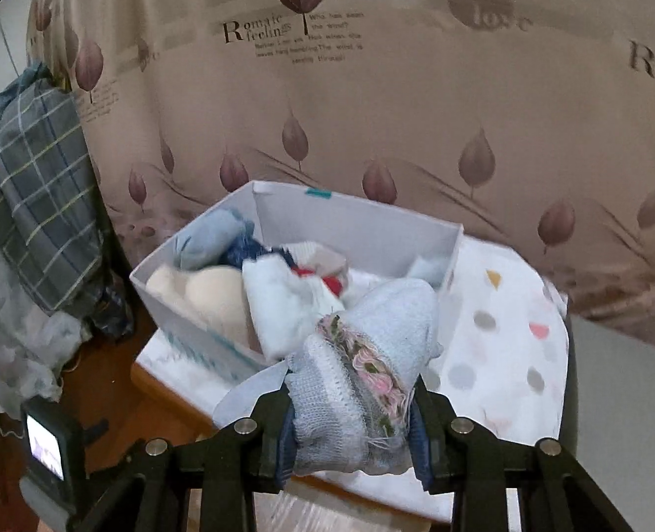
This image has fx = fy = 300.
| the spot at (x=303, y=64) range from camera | 0.37 m. |
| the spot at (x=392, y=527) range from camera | 0.32 m. |
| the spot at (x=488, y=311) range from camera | 0.35 m. |
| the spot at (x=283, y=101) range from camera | 0.43 m. |
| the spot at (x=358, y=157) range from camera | 0.46 m. |
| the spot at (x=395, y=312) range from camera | 0.10 m. |
